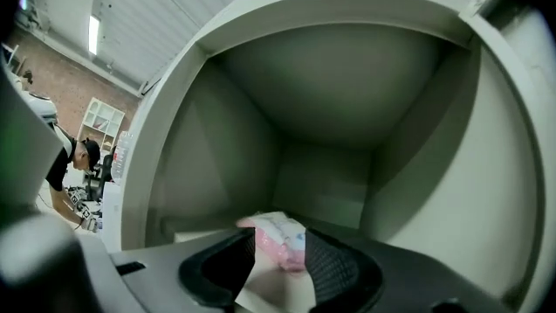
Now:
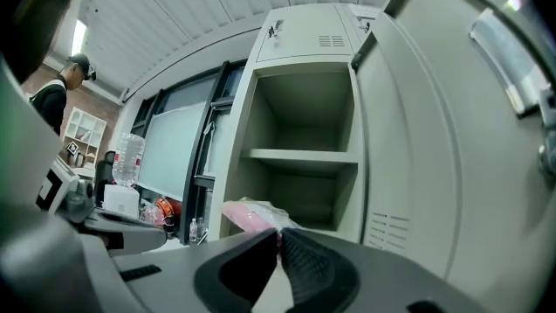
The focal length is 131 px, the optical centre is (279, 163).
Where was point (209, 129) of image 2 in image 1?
hidden
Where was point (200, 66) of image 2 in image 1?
hidden
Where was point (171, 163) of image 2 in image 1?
hidden
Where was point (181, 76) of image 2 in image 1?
hidden
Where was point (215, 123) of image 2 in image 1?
hidden
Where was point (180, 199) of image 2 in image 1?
hidden
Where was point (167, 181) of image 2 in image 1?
hidden
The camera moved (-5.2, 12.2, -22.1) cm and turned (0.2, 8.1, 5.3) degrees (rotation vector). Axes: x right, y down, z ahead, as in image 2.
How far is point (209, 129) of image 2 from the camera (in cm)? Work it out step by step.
Same point in image 1: hidden, so can't triangulate
Depth ≈ 123.7 cm
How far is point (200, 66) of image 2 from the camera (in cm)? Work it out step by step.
Same point in image 1: hidden, so can't triangulate
Depth ≈ 149.2 cm
